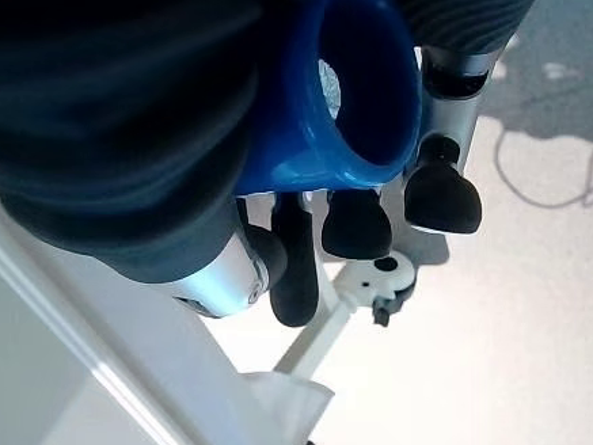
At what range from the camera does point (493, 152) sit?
573 mm

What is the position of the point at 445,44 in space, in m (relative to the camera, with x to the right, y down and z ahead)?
(0.032, -0.038, 0.098)

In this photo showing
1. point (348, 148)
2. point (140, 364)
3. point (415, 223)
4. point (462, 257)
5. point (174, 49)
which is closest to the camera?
point (174, 49)

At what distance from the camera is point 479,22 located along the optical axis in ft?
0.300

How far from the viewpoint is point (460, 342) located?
760 millimetres

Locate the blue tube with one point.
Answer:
[343,103]

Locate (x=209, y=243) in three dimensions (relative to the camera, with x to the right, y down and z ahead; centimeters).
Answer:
(-1.6, 0.4, 8.0)

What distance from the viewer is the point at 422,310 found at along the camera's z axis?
0.774m

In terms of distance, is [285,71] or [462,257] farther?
[462,257]

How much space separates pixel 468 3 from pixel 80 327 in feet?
0.573

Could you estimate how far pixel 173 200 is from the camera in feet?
0.209

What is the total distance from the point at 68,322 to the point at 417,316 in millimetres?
710

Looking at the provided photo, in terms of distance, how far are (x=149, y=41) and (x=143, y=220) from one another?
0.024 m

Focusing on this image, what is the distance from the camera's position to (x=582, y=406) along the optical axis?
2.226 ft

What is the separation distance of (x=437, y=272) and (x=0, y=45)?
0.727 meters

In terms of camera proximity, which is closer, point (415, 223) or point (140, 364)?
point (415, 223)

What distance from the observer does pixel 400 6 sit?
81 millimetres

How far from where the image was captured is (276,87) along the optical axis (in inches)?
2.68
